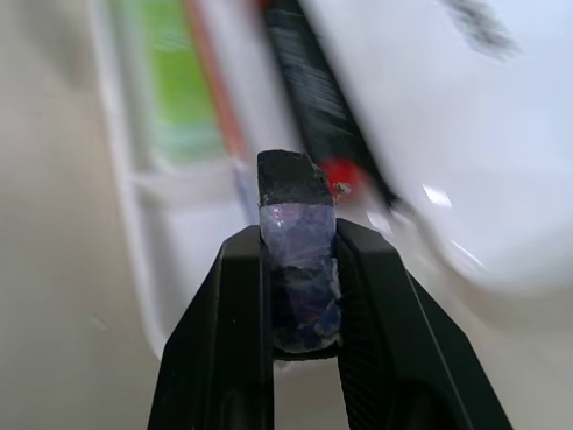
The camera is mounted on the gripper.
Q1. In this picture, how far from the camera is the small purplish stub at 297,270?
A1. Roughly 0.081 m.

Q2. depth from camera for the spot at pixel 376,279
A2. Roughly 0.071 m.

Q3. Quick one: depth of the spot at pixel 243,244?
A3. Roughly 0.082 m.

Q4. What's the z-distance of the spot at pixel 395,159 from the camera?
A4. Roughly 0.177 m.

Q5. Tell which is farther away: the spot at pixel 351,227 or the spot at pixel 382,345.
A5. The spot at pixel 351,227.

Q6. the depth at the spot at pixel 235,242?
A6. Roughly 0.084 m.

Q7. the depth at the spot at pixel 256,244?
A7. Roughly 0.082 m.

